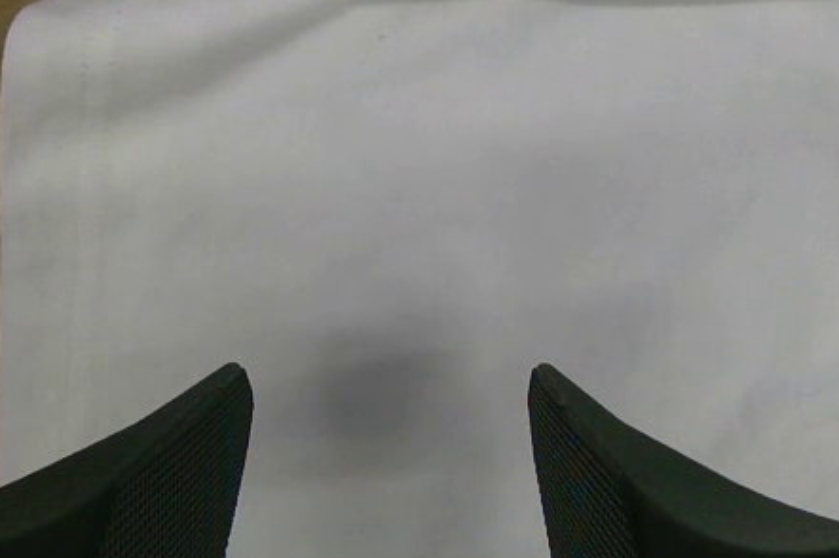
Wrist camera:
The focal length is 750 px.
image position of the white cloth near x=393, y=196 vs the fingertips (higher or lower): higher
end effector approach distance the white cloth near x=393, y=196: 5 cm
